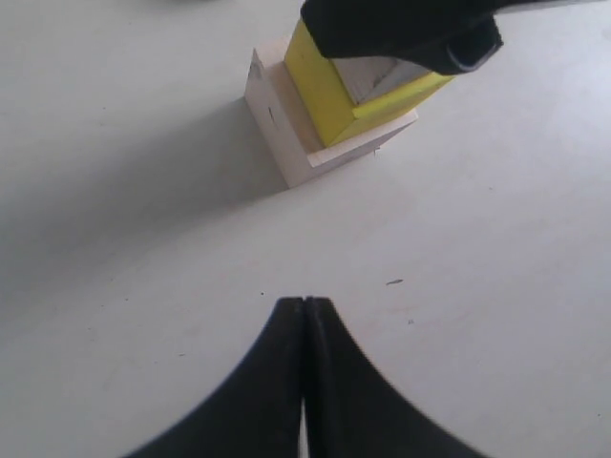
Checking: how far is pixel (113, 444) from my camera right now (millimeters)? 308mm
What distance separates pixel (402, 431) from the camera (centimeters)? 6.5cm
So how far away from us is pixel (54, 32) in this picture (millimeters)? 337mm
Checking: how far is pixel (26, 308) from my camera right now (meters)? 0.308m
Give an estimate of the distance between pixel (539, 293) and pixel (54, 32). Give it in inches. 16.5in
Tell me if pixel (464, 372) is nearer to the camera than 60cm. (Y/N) Y
